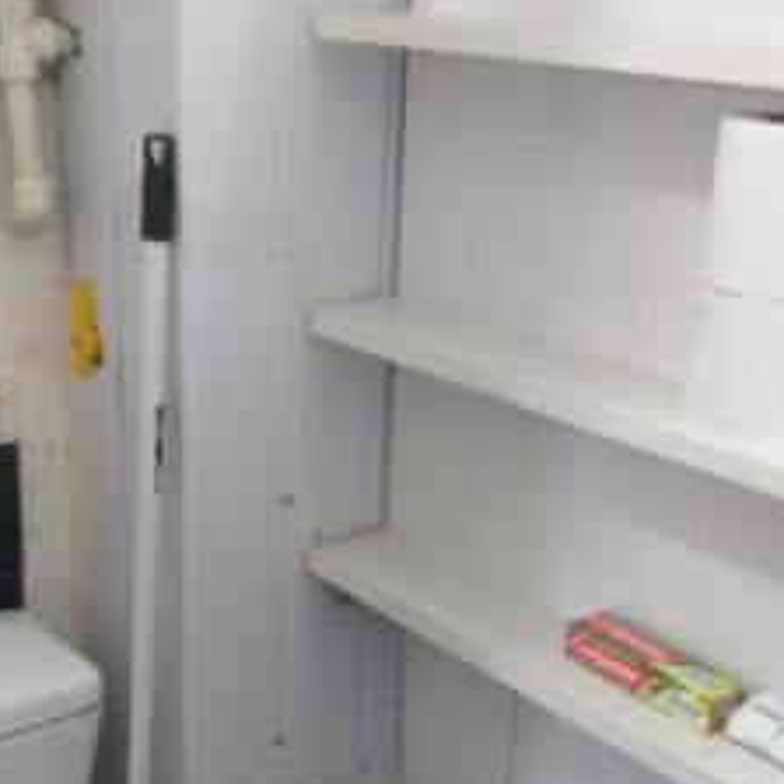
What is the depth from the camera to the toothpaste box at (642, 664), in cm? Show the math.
Edge pixels: (569, 623), (731, 714)
True size parallel to the image plane ≈ 15.7 cm
Apparent size = √((731 - 569)² + (714 - 623)²) = 186 px
Focal length ≈ 1420 px
Depth = focal length · true size / apparent size = 1420 · 15.7 / 186 = 119.9 cm
